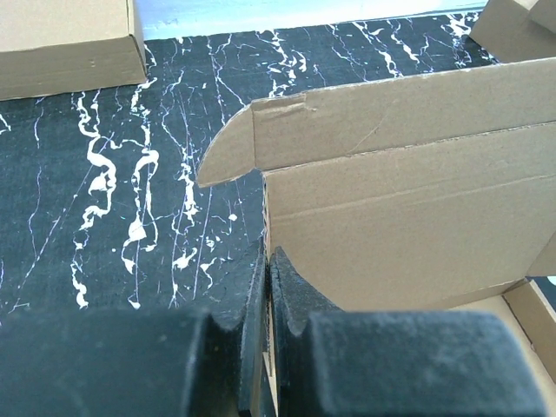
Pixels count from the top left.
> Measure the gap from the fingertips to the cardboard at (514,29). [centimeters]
43.5
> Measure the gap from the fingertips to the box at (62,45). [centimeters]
30.9
